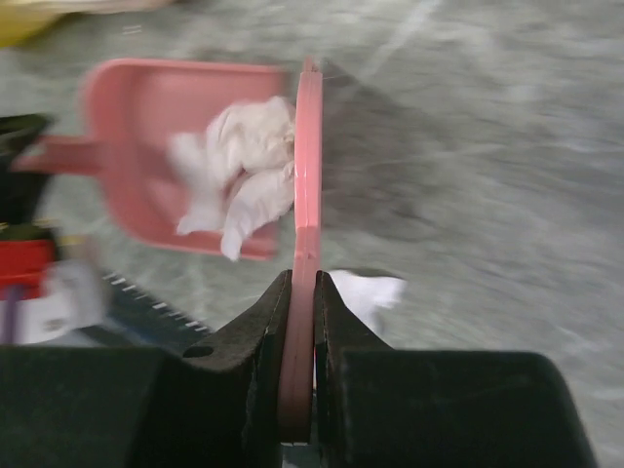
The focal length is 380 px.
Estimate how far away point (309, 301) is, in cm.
11.3
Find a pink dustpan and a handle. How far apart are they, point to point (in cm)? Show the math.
Pink dustpan: at (139, 101), depth ≈ 26.4 cm
Handle: at (68, 155), depth ≈ 26.3 cm
Difference in the image plane ≈ 6.2 cm
Depth difference = 26.4 − 26.3 = 0.1 cm
Straight-line distance = √(difference in the image plane² + depth difference²) = √(6.2² + 0.1²) = 6.2 cm
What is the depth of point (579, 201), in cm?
22.0
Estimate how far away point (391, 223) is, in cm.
26.5
